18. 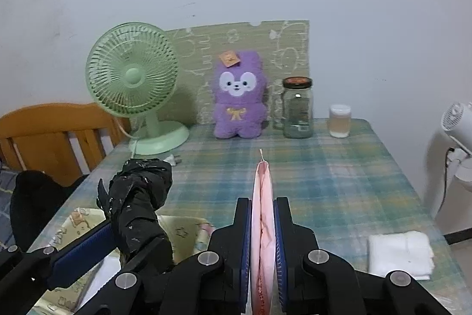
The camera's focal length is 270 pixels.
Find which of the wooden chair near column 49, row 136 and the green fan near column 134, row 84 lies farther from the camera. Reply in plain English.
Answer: Between the wooden chair near column 49, row 136 and the green fan near column 134, row 84, the greater distance from the camera belongs to the wooden chair.
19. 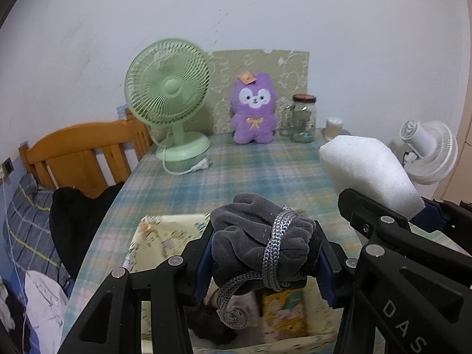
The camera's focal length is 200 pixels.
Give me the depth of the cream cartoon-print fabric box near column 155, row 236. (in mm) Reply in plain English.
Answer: The camera is separated from the cream cartoon-print fabric box near column 155, row 236 by 219 millimetres.
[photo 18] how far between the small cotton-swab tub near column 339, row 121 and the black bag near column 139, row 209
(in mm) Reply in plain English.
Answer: Between the small cotton-swab tub near column 339, row 121 and the black bag near column 139, row 209, the distance is 567 millimetres.
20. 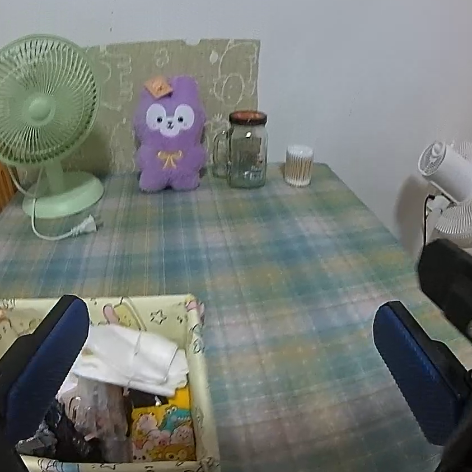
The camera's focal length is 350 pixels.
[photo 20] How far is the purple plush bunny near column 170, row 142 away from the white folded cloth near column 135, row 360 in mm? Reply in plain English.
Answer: A string stretched from the purple plush bunny near column 170, row 142 to the white folded cloth near column 135, row 360 would measure 469 millimetres.
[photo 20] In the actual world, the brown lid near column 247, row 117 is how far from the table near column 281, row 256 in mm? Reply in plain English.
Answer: The Euclidean distance from the brown lid near column 247, row 117 to the table near column 281, row 256 measures 278 millimetres.
